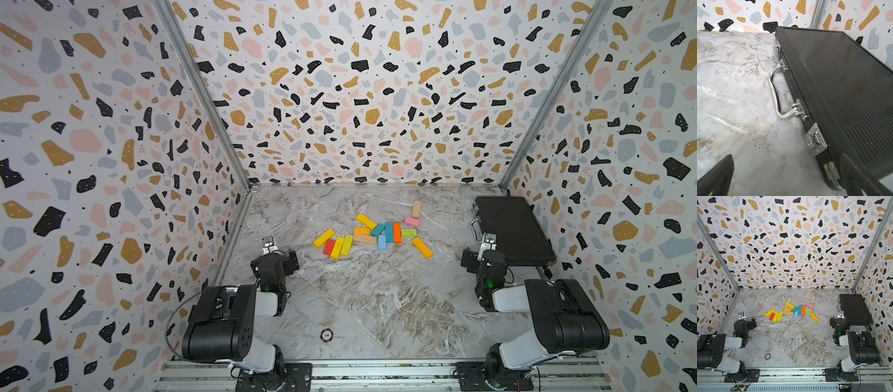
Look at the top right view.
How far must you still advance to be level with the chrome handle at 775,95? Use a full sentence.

Counting only the direction the gripper points, the chrome handle at 775,95 is ahead of the jaw tips by 12.2 cm.

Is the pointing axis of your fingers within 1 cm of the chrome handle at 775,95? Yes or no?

No

